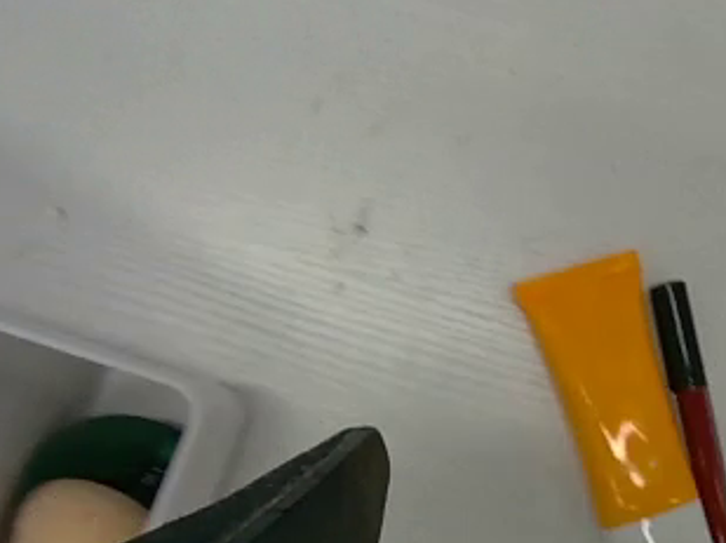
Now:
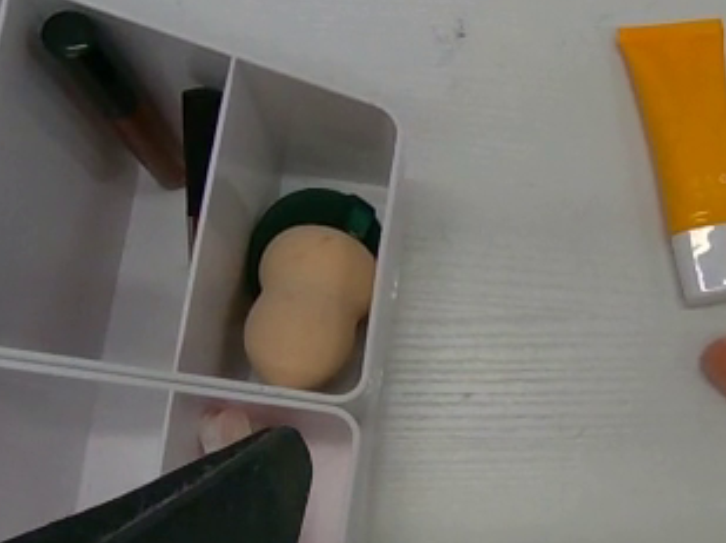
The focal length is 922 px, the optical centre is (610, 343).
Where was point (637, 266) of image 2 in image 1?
[497, 538]
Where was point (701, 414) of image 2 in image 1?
out of view
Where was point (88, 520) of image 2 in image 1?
on the gripper
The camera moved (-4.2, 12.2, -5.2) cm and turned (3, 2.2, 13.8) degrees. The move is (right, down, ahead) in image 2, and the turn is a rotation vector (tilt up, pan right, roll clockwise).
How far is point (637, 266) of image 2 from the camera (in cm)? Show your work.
Same point in image 1: (497, 538)
Lens distortion: small
Without the rotation = (497, 538) rotated by (-3, -2.2, -13.8) degrees = (516, 616)
Parallax in y = 616 - 266 = 350 px
Pixels from centre = 616 - 343 = 273 px
Depth = (focal length × move down - pixels from centre × move ahead) / parallax = (922 × 12.2 - 273 × (-5.2)) / 350 = (11248.4 - (-1419.6)) / 350 = 12668 / 350 = 36.2 cm
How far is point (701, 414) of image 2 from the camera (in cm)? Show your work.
Same point in image 1: out of view, so can't triangulate
Estimated depth ≈ 35.8 cm
